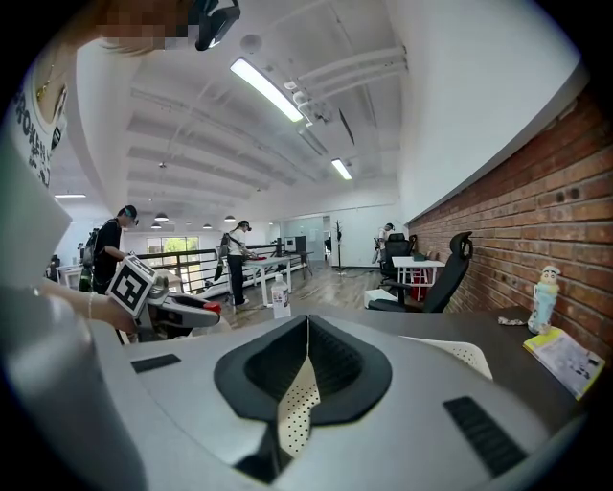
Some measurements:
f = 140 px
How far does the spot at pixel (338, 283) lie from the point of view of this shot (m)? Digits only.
3.51
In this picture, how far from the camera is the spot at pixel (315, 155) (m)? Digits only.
3.72
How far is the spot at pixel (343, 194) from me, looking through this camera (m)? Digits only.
4.95
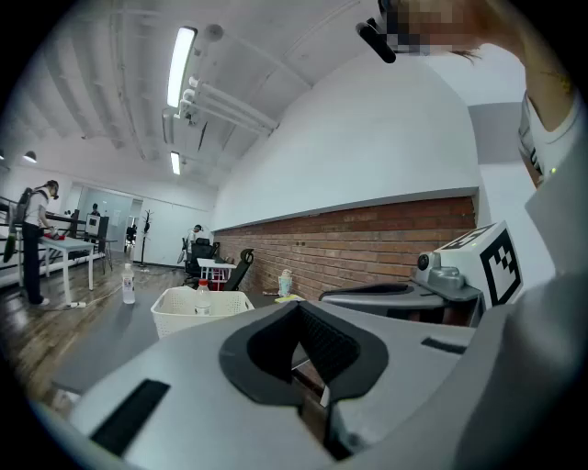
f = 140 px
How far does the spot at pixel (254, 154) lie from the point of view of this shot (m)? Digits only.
2.18
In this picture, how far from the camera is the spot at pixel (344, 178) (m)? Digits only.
0.79
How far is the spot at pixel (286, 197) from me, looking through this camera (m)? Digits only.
1.21
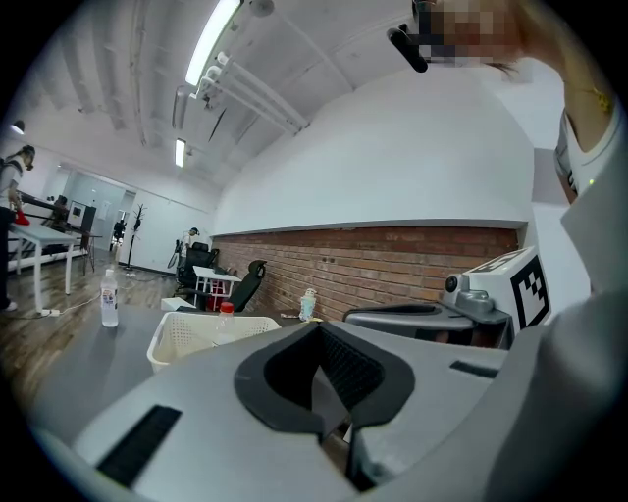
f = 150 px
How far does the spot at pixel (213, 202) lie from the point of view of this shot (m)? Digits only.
4.10
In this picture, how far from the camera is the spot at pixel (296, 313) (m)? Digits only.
1.06
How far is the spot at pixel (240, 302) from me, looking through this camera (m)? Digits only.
1.12
